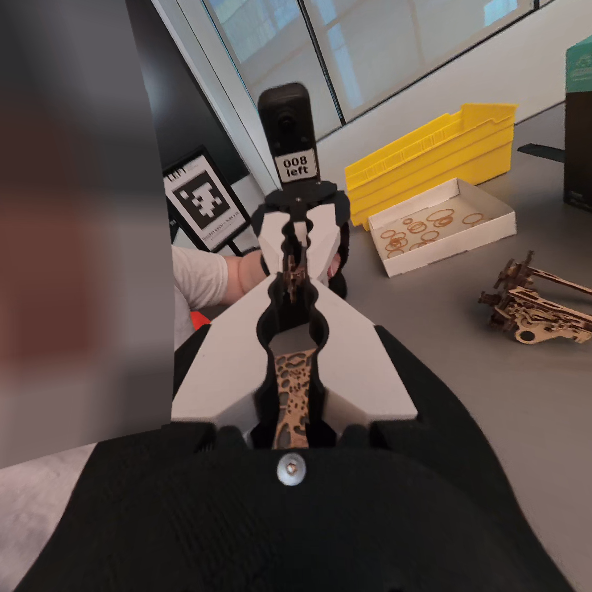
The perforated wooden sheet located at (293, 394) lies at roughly 313 mm from the camera.
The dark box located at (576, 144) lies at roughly 276 mm from the camera.
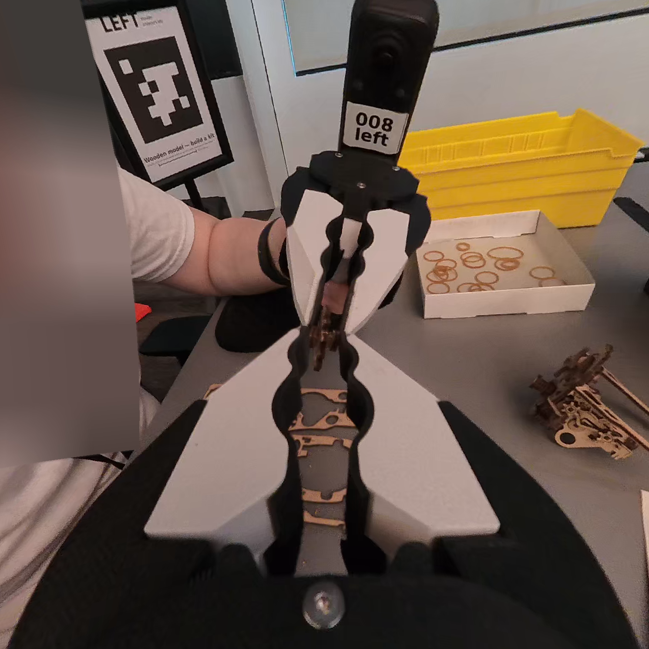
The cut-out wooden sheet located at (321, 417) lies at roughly 323 mm from the camera.
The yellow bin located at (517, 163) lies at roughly 461 mm from the camera.
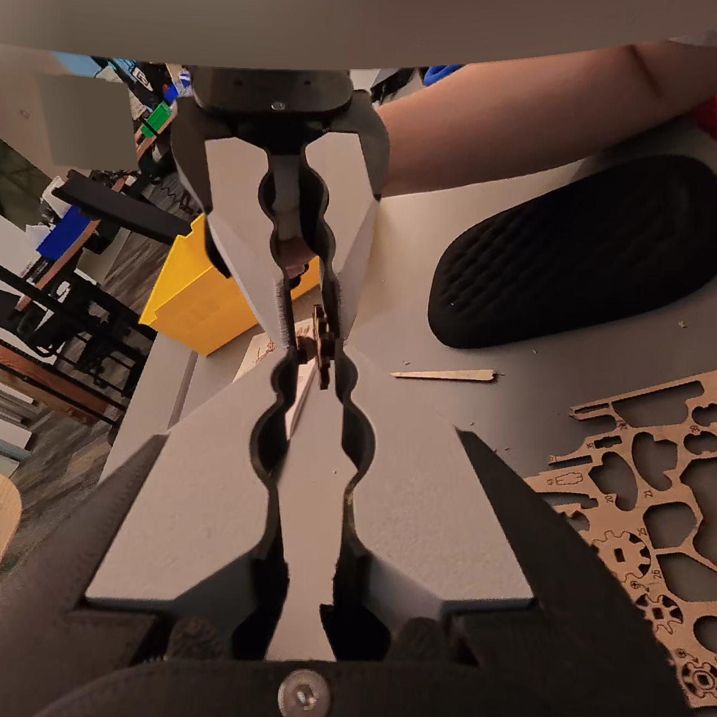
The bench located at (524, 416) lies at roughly 286 mm from the camera.
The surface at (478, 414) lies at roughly 306 mm from the camera.
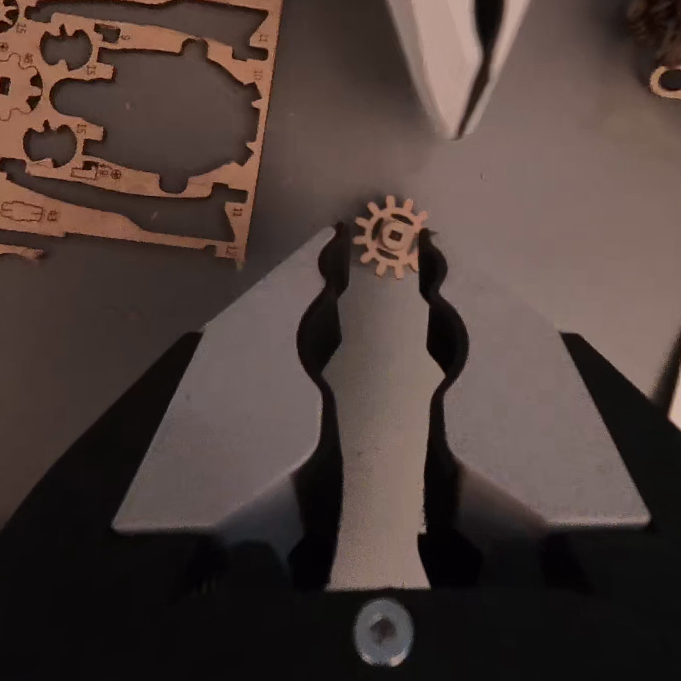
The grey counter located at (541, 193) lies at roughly 185 mm from the camera.
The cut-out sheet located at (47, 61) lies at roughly 175 mm from the camera.
